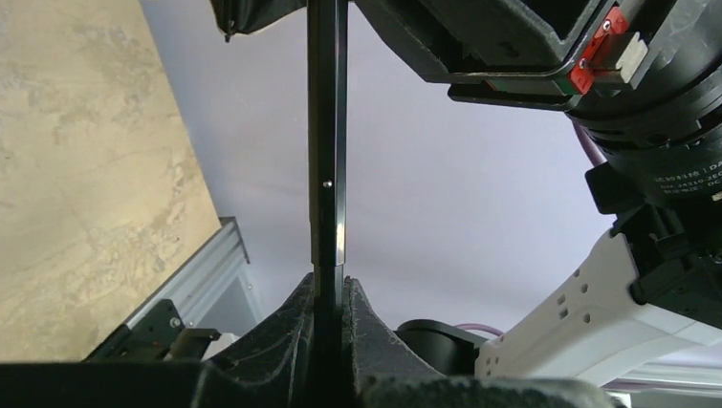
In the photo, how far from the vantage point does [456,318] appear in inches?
27.65

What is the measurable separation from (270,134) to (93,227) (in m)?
0.274

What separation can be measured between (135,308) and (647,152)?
0.568 meters

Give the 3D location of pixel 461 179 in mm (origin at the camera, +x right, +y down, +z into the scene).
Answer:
(143, -35, 588)

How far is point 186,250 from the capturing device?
0.622 metres

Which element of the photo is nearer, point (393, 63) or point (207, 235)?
point (393, 63)

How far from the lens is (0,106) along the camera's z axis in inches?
15.22

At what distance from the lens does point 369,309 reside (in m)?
0.107

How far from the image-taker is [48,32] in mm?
435

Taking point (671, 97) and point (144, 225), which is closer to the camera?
point (671, 97)

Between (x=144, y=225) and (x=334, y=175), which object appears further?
(x=144, y=225)

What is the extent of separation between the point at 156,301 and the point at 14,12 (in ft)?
1.181

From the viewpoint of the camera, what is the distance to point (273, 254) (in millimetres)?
747

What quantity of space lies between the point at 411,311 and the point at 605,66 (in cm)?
66.0

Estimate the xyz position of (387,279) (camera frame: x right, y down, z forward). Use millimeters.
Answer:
(46, 130, 703)

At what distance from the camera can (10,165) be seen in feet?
1.282

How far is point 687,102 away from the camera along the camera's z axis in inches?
5.45

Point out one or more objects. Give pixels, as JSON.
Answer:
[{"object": "shaft", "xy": [327, 127]}]
